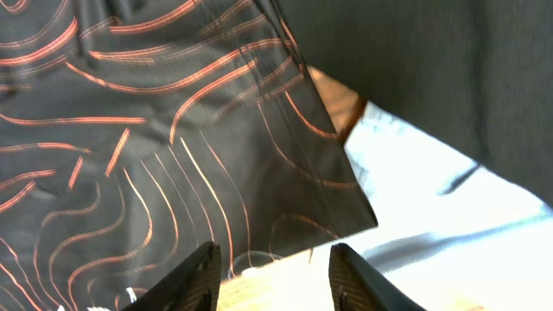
Relative to my gripper, is the black garment seen at column 446, row 60 on the left or the right?
(a) right
(b) left
=> a
how much further does the gripper need to advance to be level with the black garment seen at column 446, row 60
(a) 2.9 centimeters
(b) 4.7 centimeters
=> b
how far up or down should you move the gripper, in its own frame, to line up on the black garment seen at column 446, row 60?
(a) up by 5.9 centimeters
(b) down by 5.9 centimeters
=> a
